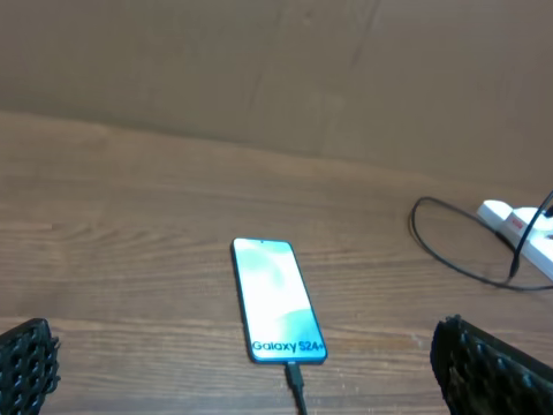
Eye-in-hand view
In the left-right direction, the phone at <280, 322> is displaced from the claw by 4.2 centimeters right.
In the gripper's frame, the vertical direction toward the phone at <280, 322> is down.
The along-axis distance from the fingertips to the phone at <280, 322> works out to 20.7 centimeters.
